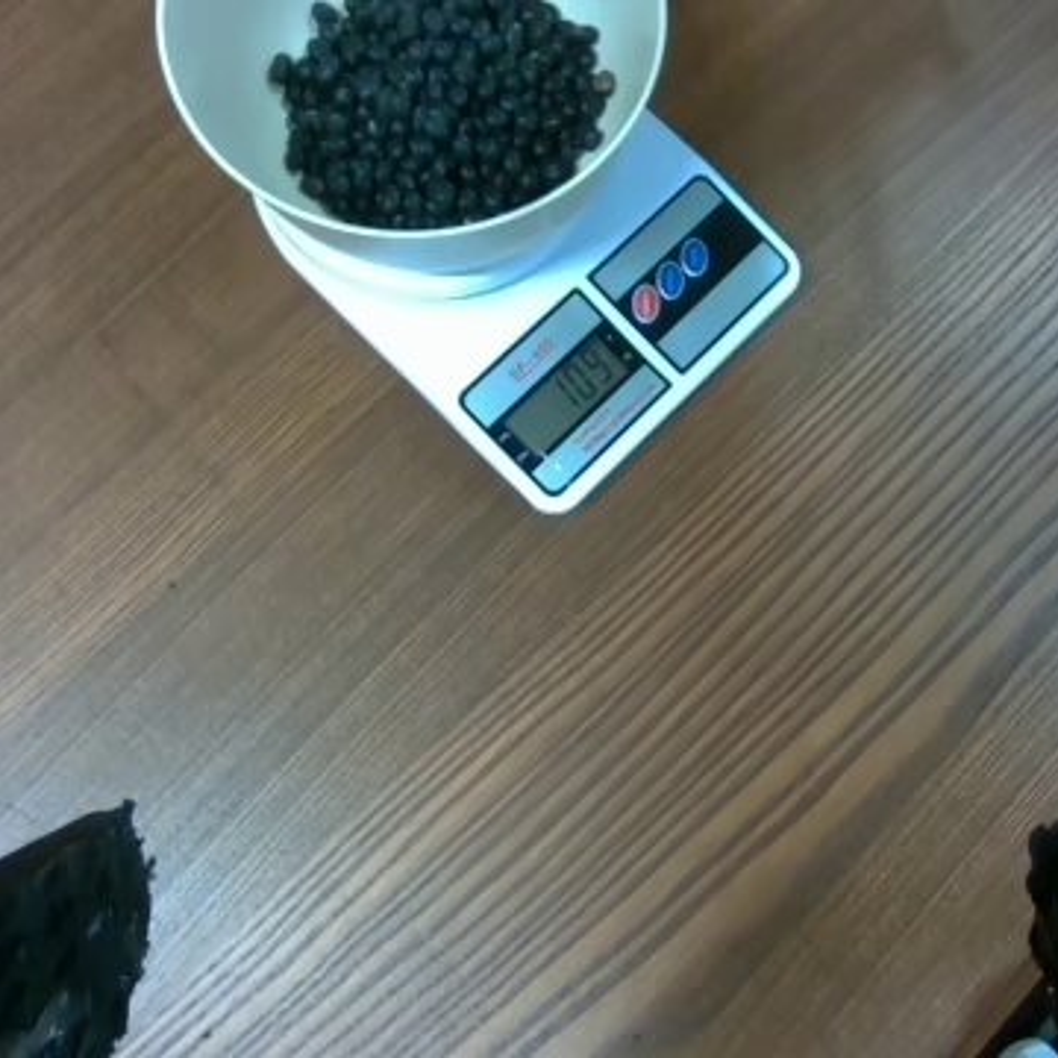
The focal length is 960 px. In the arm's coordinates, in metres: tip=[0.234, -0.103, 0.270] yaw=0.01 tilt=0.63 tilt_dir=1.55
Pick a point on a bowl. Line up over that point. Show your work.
Bowl: pixel (442, 251)
Going straight down, the gripper lands at: (593, 743)
Offset right in the image ~ -0.052 m
Offset up in the image ~ 0.163 m
Image right, in the arm's axes = (cos(yaw), sin(yaw)) = (cos(0.01), sin(0.01)) = (1.000, 0.010)
Image up, in the arm's axes = (-sin(yaw), cos(yaw)) = (-0.010, 1.000)
Move = offset right * image right + offset up * image up = -0.052 * (1.000, 0.010) + 0.163 * (-0.010, 1.000) = (-0.054, 0.162) m
Target = tip + move = (0.234, -0.103) + (-0.054, 0.162) = (0.180, 0.059) m
Distance to move = sqrt((-0.054)**2 + 0.162**2) = 0.171 m
Lined up to begin with (within 0.02 m)? 0.171 >= 0.02, so no
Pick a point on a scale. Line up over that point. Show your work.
Scale: pixel (553, 357)
Going straight down, the gripper lands at: (593, 743)
Offset right in the image ~ -0.018 m
Offset up in the image ~ 0.149 m
Image right, in the arm's axes = (cos(yaw), sin(yaw)) = (cos(0.01), sin(0.01)) = (1.000, 0.010)
Image up, in the arm's axes = (-sin(yaw), cos(yaw)) = (-0.010, 1.000)
Move = offset right * image right + offset up * image up = -0.018 * (1.000, 0.010) + 0.149 * (-0.010, 1.000) = (-0.019, 0.149) m
Target = tip + move = (0.234, -0.103) + (-0.019, 0.149) = (0.215, 0.046) m
Distance to move = sqrt((-0.019)**2 + 0.149**2) = 0.150 m
Lined up to begin with (within 0.02 m)? 0.150 >= 0.02, so no
